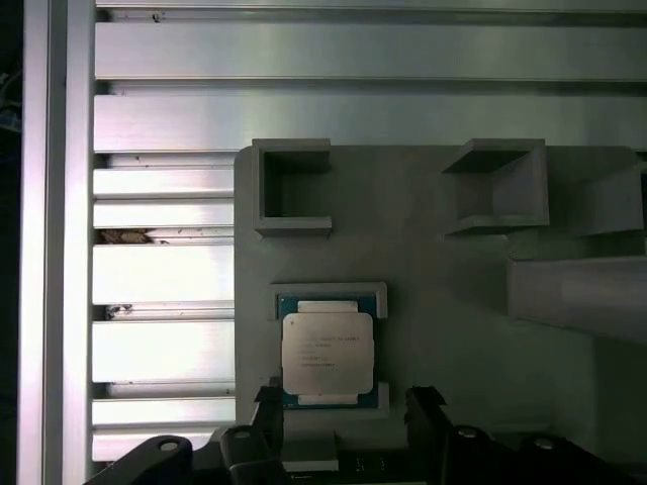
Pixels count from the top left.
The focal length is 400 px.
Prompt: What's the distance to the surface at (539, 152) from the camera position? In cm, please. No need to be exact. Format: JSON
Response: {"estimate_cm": 17}

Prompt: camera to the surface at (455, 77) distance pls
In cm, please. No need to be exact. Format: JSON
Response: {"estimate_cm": 22}

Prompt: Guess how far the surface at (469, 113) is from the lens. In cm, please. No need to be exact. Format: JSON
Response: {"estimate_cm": 22}

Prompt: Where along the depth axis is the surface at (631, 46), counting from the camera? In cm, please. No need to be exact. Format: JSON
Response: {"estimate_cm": 22}

